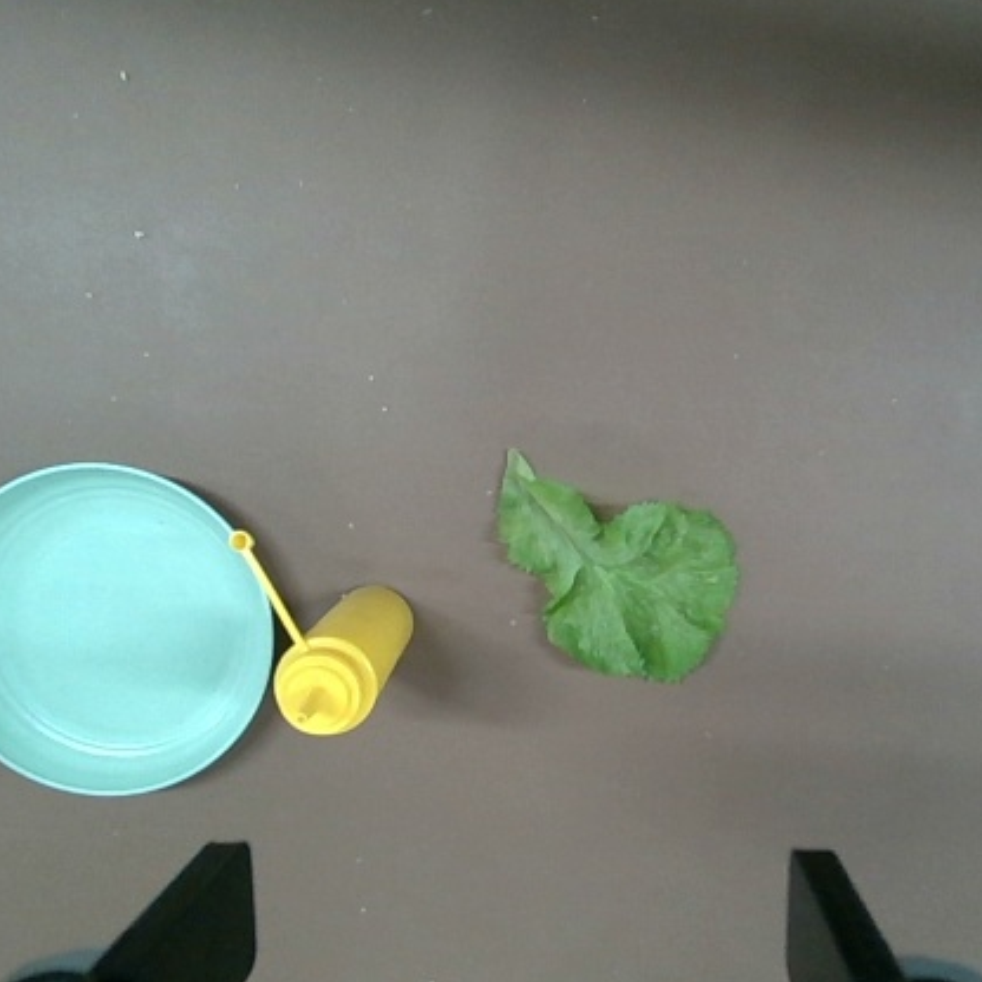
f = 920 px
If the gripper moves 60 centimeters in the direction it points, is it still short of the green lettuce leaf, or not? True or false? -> False
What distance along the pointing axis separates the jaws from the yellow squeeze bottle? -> About 24.7 centimeters
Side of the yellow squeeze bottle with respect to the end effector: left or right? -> Left
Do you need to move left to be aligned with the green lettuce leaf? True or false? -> False
